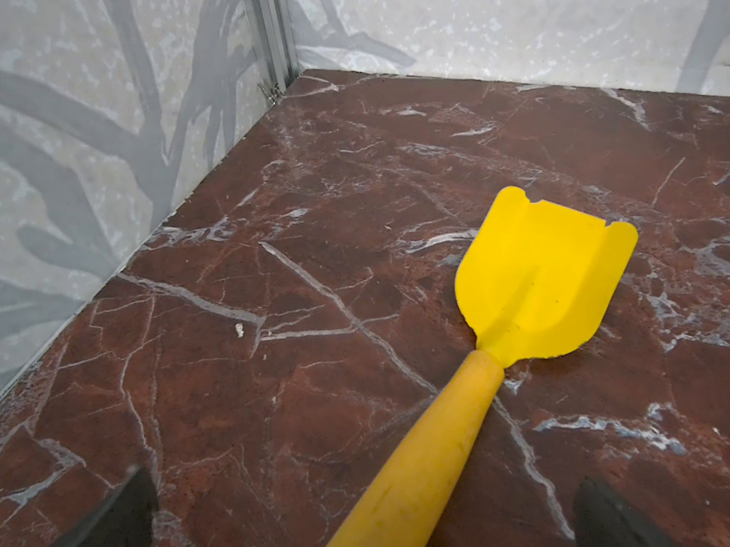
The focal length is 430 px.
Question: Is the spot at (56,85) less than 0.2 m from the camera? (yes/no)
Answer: No

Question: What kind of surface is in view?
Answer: A reddish-brown marble-patterned surface

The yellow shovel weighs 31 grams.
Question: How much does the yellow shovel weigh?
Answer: The yellow shovel weighs 31 grams.

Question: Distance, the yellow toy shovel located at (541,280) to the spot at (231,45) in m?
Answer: 0.36 m

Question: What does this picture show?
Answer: It shows a small yellow shovel lying on a reddish-brown marble-patterned surface beside pale patterned walls.

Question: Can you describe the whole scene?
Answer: A yellow toy shovel lies on a dark reddish-brown surface with pale, marble-like veins. Behind it and to the left are light walls with a grey branch-like pattern. Dark, blurry shapes show at the bottom edge of the view.

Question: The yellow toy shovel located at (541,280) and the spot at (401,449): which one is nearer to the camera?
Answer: The spot at (401,449)

